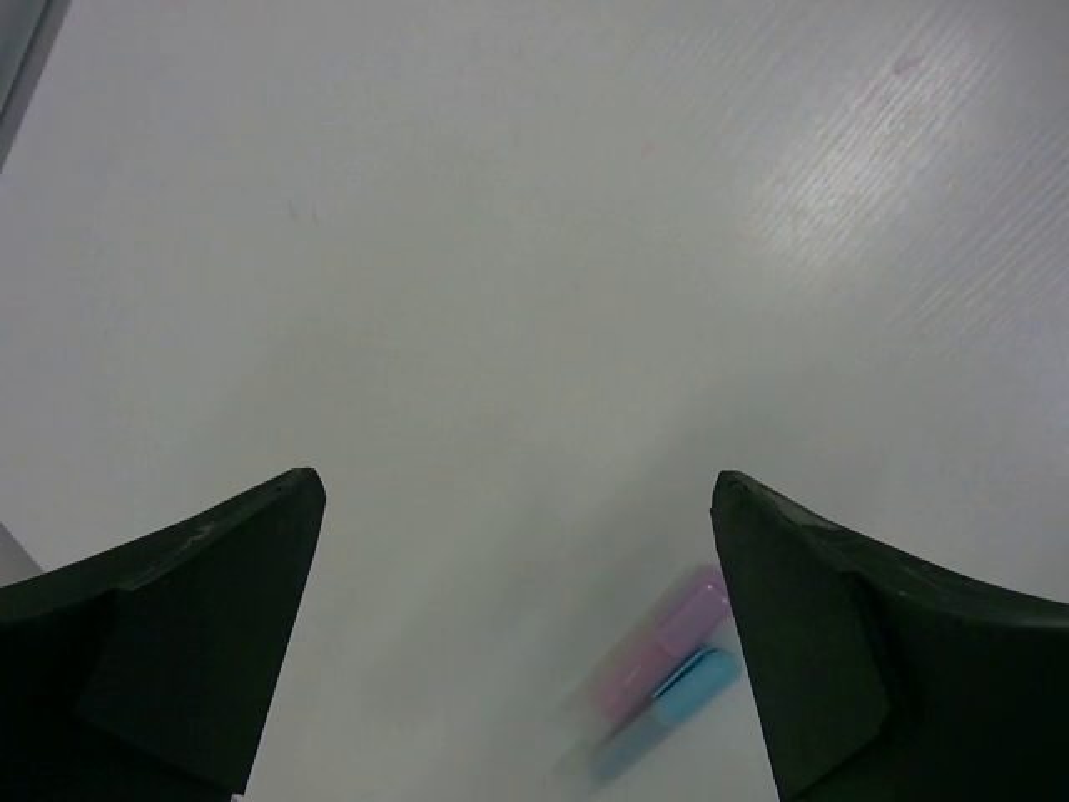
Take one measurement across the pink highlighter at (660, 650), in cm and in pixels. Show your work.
Real size ≈ 2.6 cm
Opposite edges: (637, 629), (678, 666)
Size in pixels = √((678 - 637)² + (666 - 629)²) = 55 px
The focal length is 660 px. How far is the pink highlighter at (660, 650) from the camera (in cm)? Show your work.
Depth = focal length × real size / size in pixels = 660 × 2.6 / 55 = 31.2 cm
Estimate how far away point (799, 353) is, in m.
0.292
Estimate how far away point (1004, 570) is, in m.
0.275
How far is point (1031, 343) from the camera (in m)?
0.262
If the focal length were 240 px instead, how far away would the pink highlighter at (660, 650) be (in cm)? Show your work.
Depth = focal length × real size / size in pixels = 240 × 2.6 / 55 = 11.3 cm
